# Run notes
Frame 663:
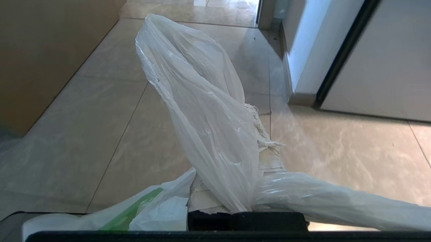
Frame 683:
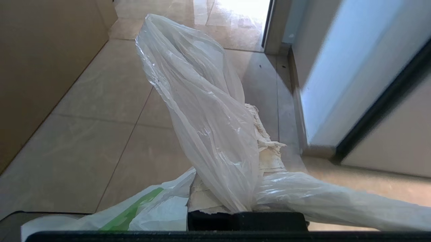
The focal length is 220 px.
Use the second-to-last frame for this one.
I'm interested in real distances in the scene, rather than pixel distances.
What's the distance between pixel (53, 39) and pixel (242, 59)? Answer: 36.4 inches.
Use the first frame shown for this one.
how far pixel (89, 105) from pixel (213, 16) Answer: 40.6 inches.
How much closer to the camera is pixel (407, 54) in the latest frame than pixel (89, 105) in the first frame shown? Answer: 20.3 inches.
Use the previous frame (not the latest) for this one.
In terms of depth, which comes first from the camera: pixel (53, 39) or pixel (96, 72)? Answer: Pixel (53, 39).
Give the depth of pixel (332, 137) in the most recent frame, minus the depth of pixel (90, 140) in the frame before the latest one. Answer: -4.9 inches.
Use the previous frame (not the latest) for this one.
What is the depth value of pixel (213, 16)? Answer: 60.5 inches.
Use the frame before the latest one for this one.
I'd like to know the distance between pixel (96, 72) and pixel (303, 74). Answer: 40.6 inches.
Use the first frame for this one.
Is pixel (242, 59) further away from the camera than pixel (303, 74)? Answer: Yes.
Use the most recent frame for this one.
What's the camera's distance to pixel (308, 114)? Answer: 33.8 inches.
